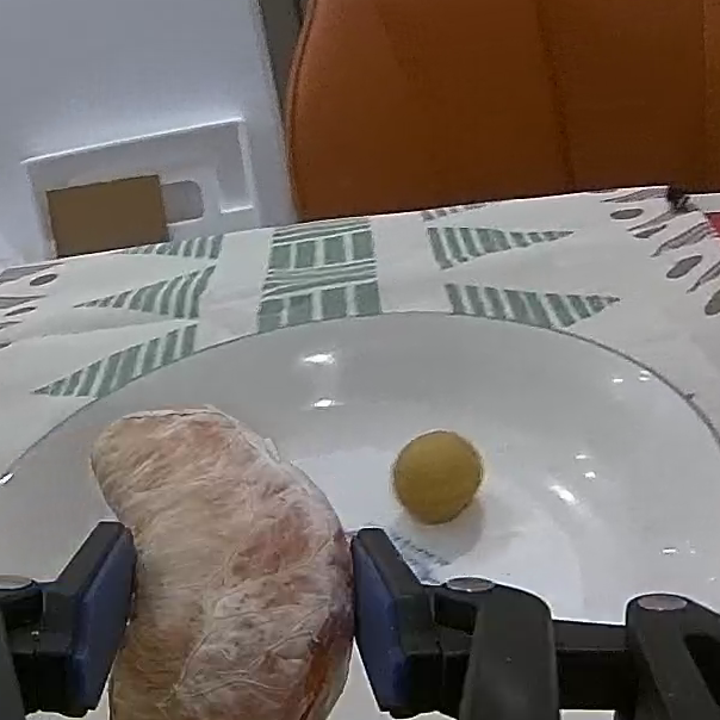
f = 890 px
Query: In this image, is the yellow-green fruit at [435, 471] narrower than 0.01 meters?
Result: No
